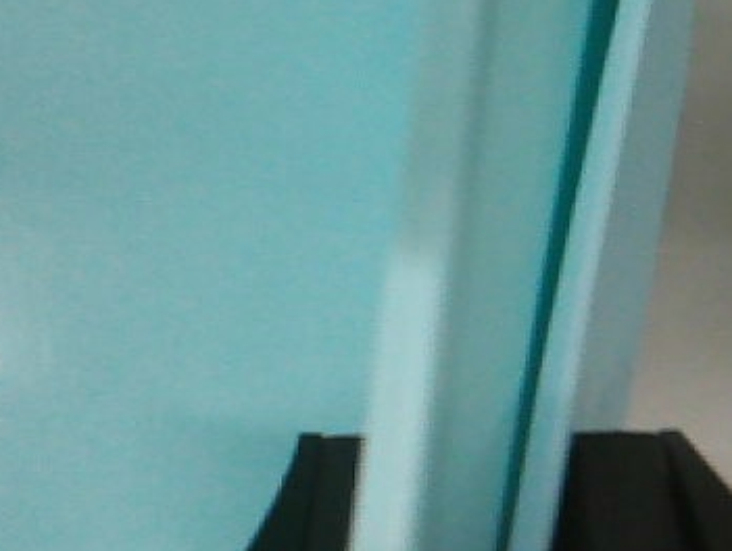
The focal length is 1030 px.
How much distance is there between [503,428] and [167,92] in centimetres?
11.3

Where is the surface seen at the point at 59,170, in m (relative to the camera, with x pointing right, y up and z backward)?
(-0.055, 0.019, -0.196)

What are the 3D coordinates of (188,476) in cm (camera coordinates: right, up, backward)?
(-3.1, -3.6, -19.4)

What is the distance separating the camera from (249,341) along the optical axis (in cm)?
19.0

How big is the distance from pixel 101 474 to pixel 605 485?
123 millimetres

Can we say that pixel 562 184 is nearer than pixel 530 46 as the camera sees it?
No

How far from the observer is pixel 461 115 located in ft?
0.242

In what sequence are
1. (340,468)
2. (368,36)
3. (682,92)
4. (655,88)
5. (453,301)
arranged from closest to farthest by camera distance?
(453,301) < (340,468) < (655,88) < (368,36) < (682,92)

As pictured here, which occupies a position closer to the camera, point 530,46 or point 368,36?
point 530,46

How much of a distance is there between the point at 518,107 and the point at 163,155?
111 millimetres

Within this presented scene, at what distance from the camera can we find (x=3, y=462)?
0.670 ft

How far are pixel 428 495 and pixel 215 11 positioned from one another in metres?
0.130

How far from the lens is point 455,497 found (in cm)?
8.4

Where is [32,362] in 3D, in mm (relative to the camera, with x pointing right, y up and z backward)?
(-60, -15, -199)

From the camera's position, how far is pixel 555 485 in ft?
0.328

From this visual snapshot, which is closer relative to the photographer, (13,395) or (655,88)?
(655,88)

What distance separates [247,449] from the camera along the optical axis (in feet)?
0.619

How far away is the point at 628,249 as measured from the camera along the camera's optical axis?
0.488ft

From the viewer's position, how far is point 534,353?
107mm

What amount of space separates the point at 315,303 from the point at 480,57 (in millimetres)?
117

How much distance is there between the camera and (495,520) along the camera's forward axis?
0.323 feet

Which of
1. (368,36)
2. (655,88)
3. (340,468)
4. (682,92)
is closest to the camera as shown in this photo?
(340,468)

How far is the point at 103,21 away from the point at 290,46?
3.5 cm
